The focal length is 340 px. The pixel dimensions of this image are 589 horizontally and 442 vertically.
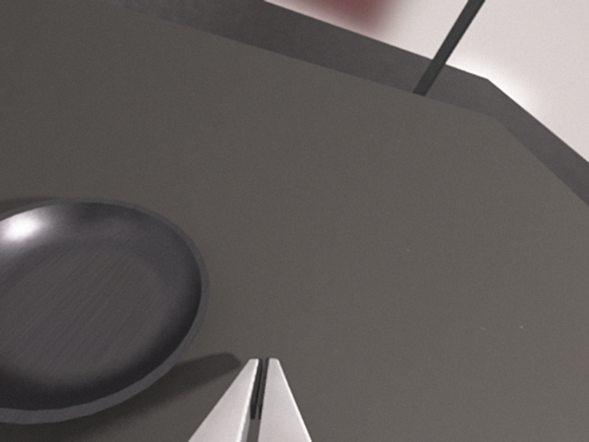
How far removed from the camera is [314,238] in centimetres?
19.1

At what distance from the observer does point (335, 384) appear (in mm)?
137

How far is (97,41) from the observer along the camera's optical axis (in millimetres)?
259

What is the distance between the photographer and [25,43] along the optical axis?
225 millimetres

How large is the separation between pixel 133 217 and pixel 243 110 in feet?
0.482

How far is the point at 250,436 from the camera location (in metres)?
0.114

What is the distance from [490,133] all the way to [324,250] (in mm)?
360

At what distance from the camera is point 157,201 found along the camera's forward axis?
0.561ft

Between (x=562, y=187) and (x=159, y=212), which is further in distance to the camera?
(x=562, y=187)

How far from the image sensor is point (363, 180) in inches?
9.89

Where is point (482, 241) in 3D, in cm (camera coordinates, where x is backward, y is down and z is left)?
(-24.9, 1.5, -13.6)

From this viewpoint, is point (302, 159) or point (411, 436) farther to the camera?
point (302, 159)

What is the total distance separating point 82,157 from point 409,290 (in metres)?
0.184

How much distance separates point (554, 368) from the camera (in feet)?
0.604

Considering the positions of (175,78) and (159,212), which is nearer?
(159,212)

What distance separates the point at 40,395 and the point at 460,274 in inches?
8.26

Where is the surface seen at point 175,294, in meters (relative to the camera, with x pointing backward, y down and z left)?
(-0.133, 0.028, 0.046)
